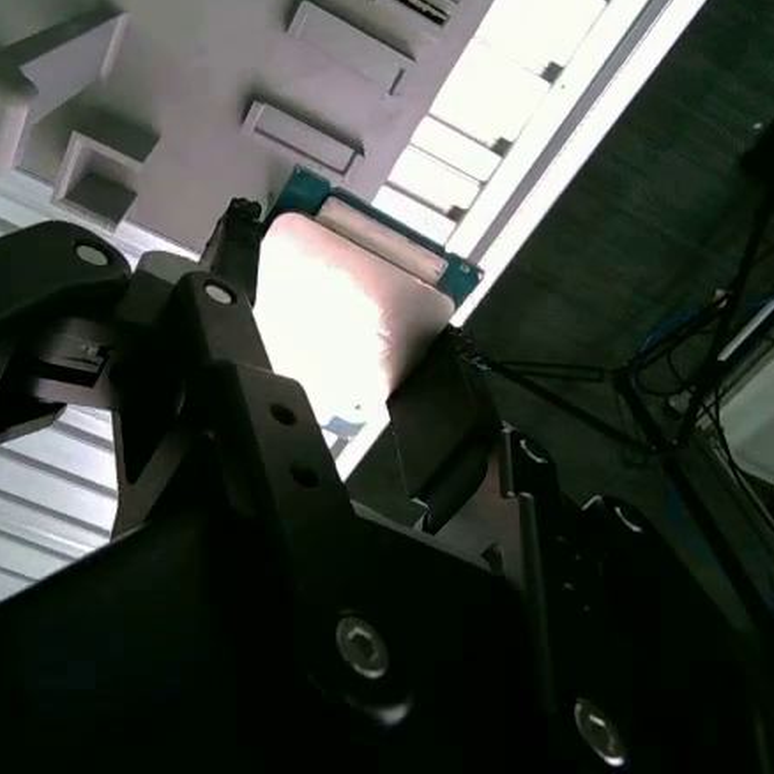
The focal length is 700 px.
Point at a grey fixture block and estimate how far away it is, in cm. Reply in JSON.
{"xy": [322, 30], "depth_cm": 30.3}
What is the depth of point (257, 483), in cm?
7.5
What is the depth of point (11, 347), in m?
0.090
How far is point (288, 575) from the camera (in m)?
0.064
